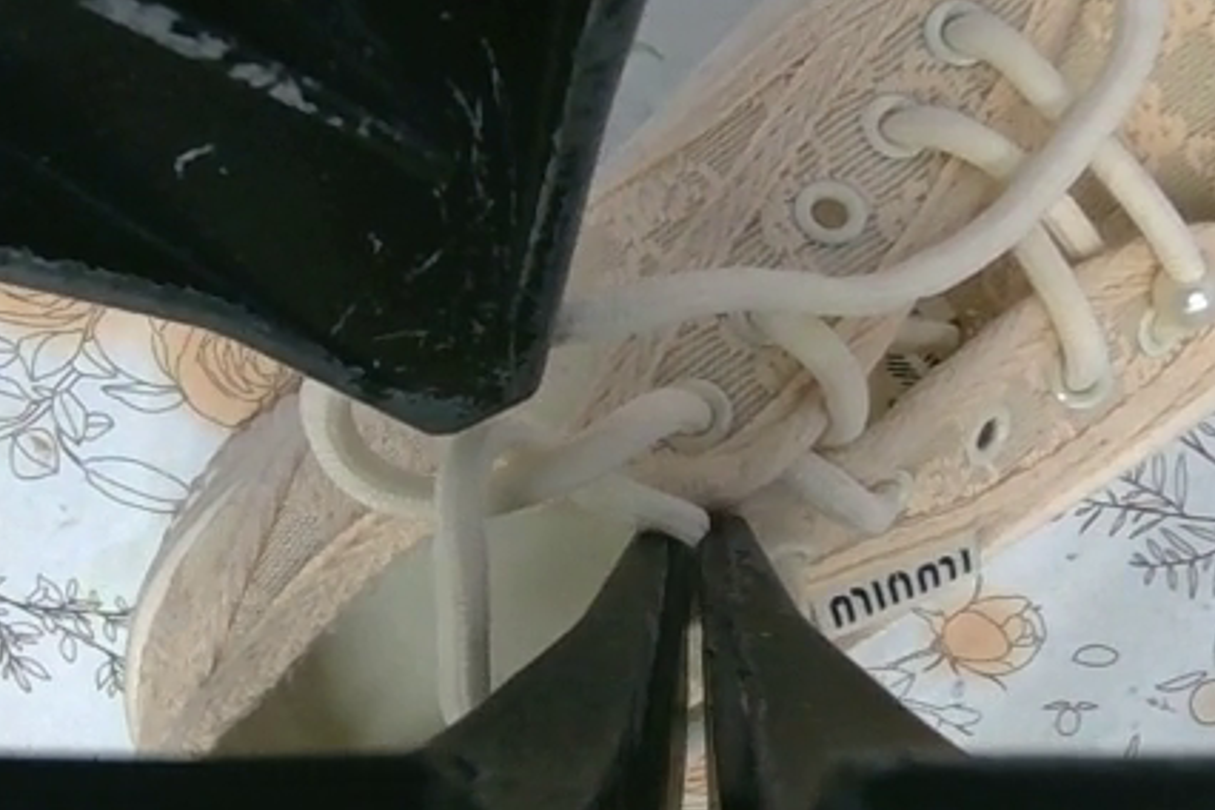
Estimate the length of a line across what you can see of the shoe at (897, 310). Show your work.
True size ≈ 8.0 cm
Endpoints: (678, 96), (1083, 493)
Apparent size = √((1083 - 678)² + (493 - 96)²) = 567 px
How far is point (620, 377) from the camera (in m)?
0.14
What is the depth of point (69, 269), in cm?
8.1
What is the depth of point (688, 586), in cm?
13.4
